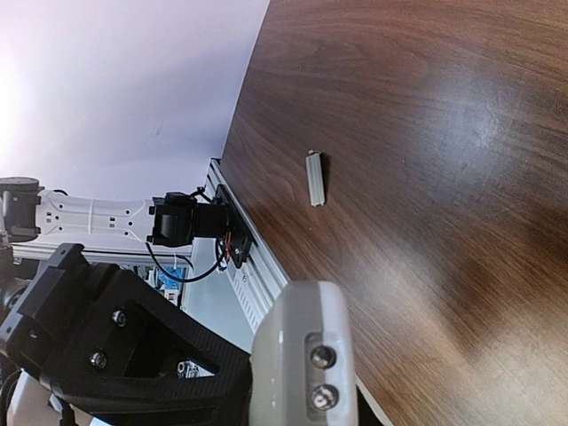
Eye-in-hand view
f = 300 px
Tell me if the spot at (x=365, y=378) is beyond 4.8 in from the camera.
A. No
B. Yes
B
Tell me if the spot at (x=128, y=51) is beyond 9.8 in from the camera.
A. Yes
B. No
A
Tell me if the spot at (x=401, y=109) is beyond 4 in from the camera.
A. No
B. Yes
B
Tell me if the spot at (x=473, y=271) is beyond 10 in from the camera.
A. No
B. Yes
A
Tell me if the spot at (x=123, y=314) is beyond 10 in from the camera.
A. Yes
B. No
B
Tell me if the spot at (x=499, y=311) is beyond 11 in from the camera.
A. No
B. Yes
A
